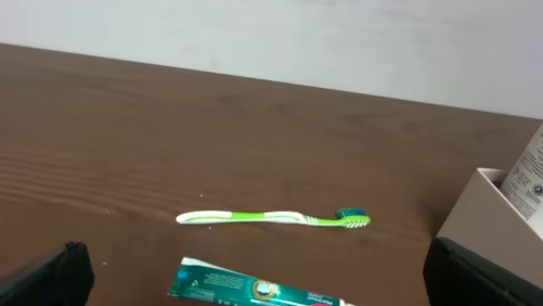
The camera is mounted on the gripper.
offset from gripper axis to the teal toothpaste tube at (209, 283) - Left by 0.029 m, then down by 0.141 m
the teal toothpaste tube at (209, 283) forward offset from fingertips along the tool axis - 0.113 m
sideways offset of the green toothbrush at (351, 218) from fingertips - Right by 0.101 m
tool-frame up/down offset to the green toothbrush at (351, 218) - Down by 0.157 m
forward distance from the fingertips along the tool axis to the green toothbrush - 0.205 m
